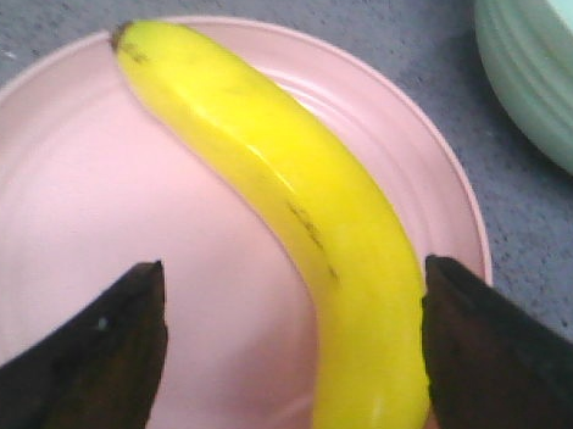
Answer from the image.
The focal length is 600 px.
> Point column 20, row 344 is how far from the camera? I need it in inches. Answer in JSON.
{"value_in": 7.9}
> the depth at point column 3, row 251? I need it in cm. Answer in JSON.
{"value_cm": 21.1}
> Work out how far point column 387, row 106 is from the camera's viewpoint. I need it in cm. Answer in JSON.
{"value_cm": 24.9}
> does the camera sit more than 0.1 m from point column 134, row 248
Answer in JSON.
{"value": true}
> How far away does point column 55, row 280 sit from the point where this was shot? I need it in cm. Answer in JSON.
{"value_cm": 21.4}
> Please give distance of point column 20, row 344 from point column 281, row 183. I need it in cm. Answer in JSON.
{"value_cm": 9.9}
